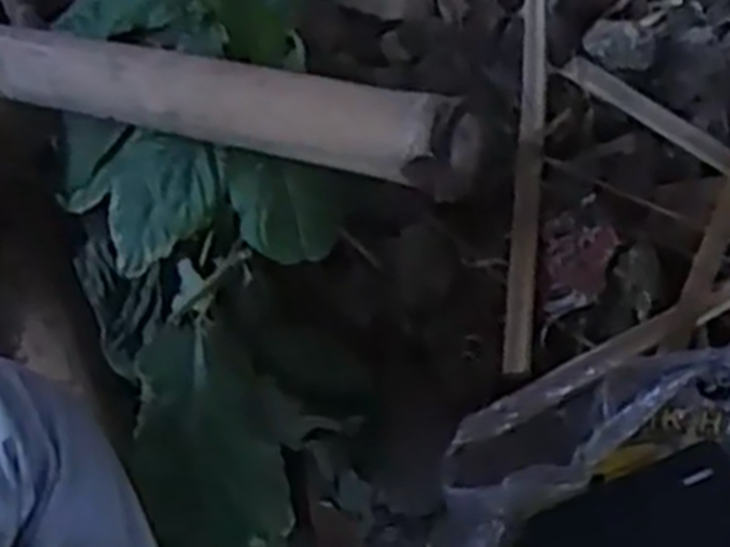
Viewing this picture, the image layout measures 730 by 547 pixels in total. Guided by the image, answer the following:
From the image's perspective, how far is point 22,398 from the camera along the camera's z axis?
594mm

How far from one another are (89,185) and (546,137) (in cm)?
41.5

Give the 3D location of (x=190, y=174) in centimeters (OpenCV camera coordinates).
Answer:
(-11.9, -6.7, 77.3)

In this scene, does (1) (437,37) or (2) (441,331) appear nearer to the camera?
(2) (441,331)

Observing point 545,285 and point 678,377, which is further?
point 545,285

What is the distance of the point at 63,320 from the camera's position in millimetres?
797

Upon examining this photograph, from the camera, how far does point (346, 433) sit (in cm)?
79.6

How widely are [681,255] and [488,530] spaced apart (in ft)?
0.993

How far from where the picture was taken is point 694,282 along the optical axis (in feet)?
2.972

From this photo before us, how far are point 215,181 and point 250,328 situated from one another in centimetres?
10.1

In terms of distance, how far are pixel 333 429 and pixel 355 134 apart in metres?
0.238

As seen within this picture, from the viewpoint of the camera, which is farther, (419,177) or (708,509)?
(708,509)

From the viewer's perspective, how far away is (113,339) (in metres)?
0.752

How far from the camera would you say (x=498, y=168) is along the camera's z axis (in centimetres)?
105.2

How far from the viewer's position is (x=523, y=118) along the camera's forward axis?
1001 mm

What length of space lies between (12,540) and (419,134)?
301mm

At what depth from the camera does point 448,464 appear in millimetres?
764

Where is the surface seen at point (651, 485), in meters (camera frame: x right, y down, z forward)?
(0.210, 0.155, 0.800)

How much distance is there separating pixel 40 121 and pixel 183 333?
0.896 feet

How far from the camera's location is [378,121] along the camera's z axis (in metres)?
0.643

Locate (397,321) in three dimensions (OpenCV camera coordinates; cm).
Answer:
(2.7, 3.9, 90.6)

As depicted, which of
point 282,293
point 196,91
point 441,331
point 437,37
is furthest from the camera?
point 437,37

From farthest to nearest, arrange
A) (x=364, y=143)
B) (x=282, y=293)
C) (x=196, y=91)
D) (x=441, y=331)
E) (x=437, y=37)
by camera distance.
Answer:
(x=437, y=37), (x=441, y=331), (x=282, y=293), (x=196, y=91), (x=364, y=143)
